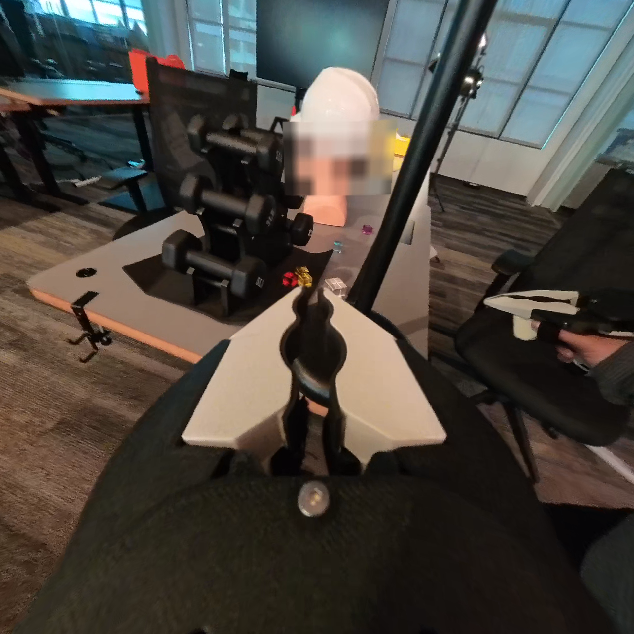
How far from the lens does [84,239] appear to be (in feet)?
5.923

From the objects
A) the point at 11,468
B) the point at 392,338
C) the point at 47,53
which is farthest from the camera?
the point at 47,53

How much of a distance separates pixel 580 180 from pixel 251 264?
614.7 cm

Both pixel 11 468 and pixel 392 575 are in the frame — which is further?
pixel 11 468

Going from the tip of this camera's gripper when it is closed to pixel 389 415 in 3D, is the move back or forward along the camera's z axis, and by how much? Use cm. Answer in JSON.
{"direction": "back", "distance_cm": 8.2}

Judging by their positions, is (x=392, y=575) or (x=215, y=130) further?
(x=215, y=130)

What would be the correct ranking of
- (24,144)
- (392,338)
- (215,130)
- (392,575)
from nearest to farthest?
(392,575) < (392,338) < (215,130) < (24,144)

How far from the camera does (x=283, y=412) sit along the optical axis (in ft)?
0.231

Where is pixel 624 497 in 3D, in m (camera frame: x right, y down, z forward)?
(1.280, 0.750, 1.106)

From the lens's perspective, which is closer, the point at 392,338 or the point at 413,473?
the point at 413,473

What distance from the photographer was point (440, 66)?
0.748 ft

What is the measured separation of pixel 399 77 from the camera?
447.5cm

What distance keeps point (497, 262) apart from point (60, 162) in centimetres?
387.9

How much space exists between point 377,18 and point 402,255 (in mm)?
4020

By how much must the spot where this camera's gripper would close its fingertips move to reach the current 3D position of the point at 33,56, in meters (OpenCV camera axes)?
(-4.240, -3.879, 3.821)

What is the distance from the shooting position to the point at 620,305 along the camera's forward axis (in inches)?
11.98

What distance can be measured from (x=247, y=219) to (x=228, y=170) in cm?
10.2

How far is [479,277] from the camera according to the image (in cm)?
237.7

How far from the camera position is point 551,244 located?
1.030 m

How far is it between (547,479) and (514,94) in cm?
558.1

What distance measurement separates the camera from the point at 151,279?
539 millimetres

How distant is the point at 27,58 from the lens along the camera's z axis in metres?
2.843

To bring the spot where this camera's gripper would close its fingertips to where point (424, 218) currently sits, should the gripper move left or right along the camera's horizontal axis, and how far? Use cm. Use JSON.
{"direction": "right", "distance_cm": 46.4}

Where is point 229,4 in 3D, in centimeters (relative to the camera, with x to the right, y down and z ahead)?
(-147.4, -525.4, 447.1)

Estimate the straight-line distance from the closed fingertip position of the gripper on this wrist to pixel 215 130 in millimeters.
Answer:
413

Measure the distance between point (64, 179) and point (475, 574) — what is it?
3.546 meters

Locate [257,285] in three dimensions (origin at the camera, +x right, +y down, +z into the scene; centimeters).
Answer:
(-10.2, -5.5, 45.6)
